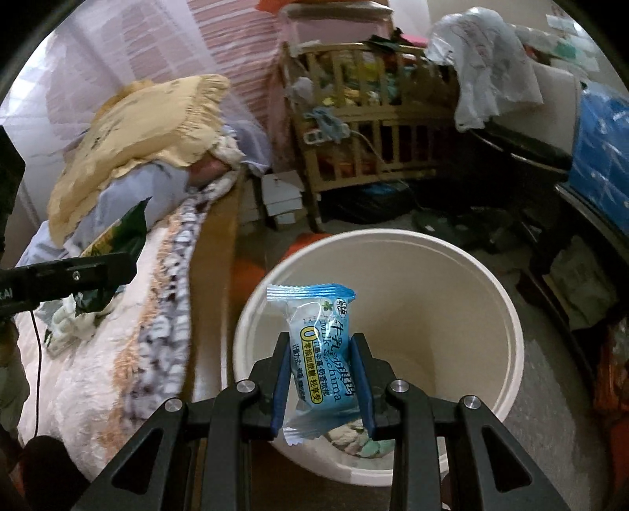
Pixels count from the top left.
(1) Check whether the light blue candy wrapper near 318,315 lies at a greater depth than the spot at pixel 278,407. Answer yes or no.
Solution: yes
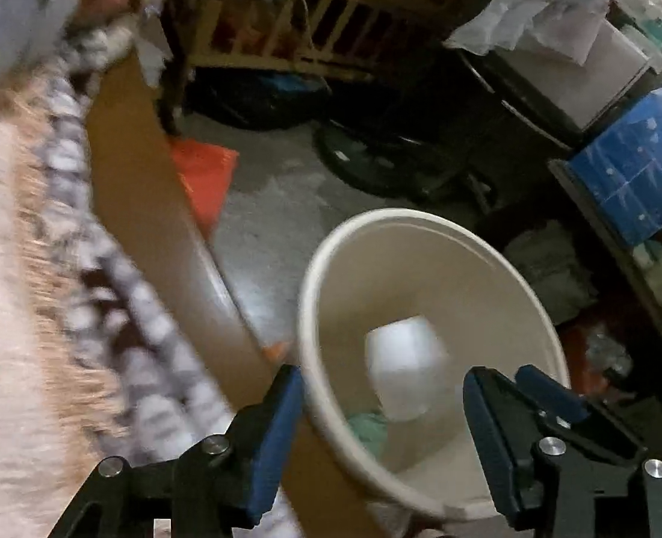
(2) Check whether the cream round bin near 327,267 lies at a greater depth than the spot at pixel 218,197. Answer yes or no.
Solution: no
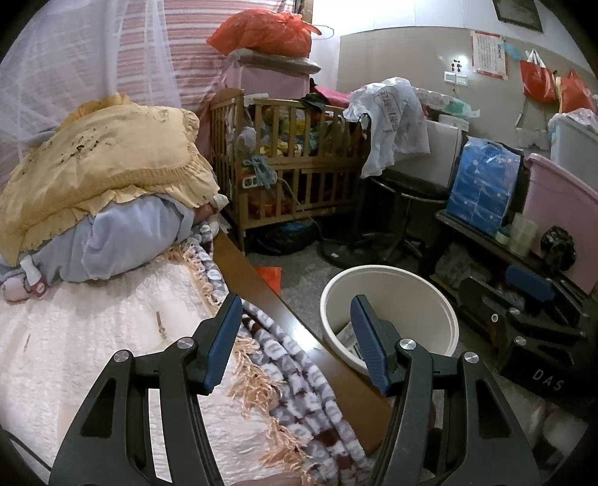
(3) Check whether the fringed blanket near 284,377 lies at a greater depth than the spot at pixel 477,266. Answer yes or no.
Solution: no
